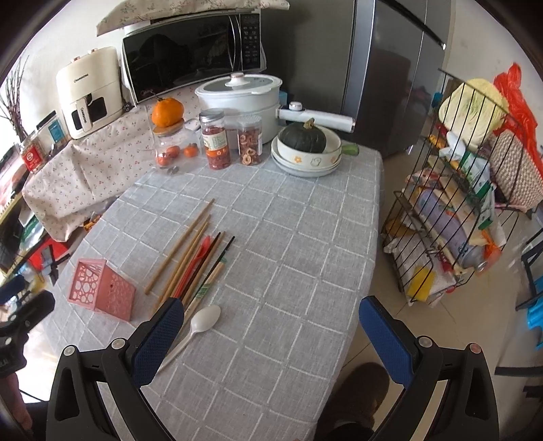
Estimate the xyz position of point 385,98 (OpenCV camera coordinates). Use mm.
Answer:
(432, -539, 583)

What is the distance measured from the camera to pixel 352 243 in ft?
1.208

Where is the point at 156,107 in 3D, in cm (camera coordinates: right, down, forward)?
(-26.6, -30.0, 35.4)

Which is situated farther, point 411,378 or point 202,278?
point 202,278

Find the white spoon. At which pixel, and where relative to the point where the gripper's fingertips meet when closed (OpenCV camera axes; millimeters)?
(204,321), offset (-103, 86, 154)

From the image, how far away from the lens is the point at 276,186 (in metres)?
0.451

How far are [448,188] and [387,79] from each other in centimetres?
50.0

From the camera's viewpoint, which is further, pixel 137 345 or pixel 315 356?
pixel 315 356

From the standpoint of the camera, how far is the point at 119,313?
0.823 ft

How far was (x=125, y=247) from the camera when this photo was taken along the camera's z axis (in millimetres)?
357

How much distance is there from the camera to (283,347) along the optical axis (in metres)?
0.269

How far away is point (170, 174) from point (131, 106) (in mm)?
363

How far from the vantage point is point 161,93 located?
18.30 inches

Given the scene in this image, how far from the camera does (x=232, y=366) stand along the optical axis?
0.251 meters

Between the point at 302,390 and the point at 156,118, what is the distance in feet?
1.936

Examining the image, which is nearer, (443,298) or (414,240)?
(414,240)

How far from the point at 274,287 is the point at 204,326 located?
124 millimetres

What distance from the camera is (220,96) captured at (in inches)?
15.35
